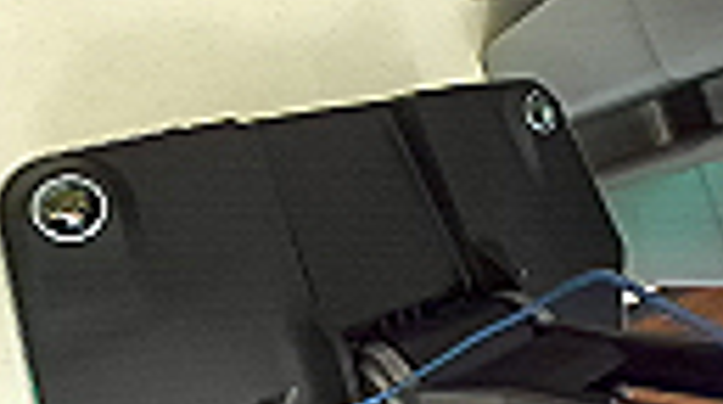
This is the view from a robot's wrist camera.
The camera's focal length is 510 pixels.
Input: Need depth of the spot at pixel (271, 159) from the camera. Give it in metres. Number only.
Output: 0.538
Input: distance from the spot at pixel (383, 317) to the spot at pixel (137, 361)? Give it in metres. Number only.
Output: 0.227
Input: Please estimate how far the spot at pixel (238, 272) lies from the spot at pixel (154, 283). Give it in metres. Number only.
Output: 0.070
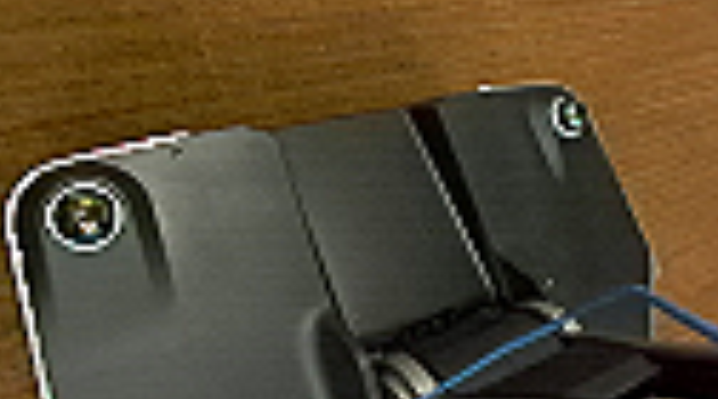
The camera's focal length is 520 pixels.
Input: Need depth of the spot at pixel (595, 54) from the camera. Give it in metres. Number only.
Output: 1.026
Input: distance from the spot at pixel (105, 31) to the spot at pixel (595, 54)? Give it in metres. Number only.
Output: 0.881
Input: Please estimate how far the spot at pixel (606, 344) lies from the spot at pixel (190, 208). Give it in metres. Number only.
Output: 0.362
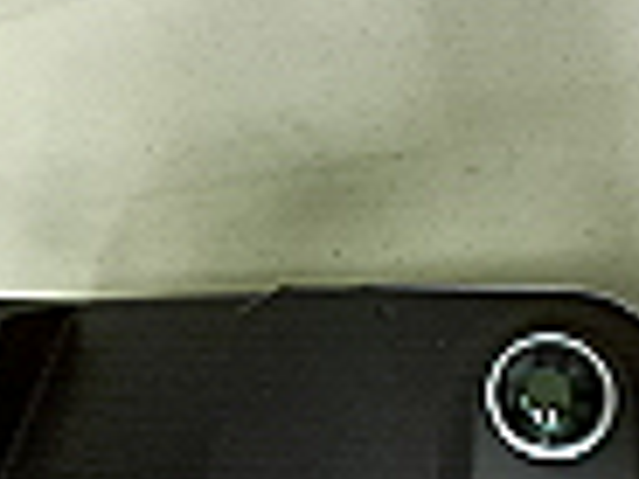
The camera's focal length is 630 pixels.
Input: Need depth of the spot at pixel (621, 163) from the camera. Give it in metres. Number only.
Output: 0.562
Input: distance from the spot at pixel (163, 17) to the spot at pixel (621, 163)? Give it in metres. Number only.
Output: 0.644
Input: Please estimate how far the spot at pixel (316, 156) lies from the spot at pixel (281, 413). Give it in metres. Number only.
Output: 0.444
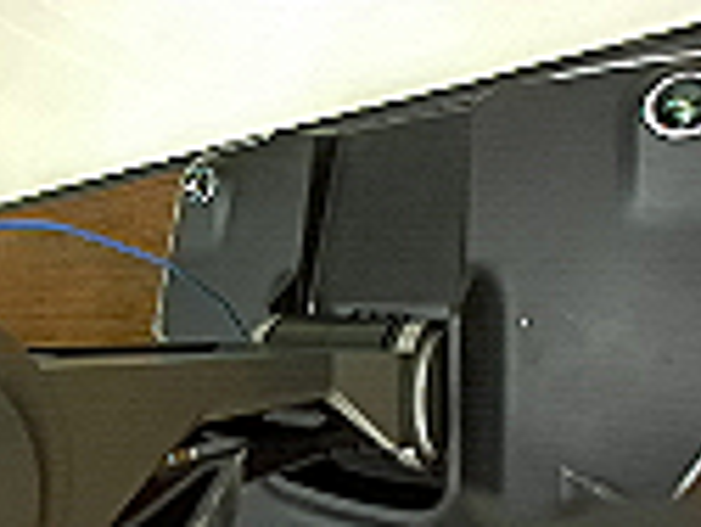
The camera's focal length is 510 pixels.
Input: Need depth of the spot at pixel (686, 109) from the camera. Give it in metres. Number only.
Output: 0.422
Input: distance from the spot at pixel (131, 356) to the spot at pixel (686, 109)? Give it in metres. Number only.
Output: 0.450
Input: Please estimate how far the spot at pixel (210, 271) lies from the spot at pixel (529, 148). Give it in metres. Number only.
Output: 0.407
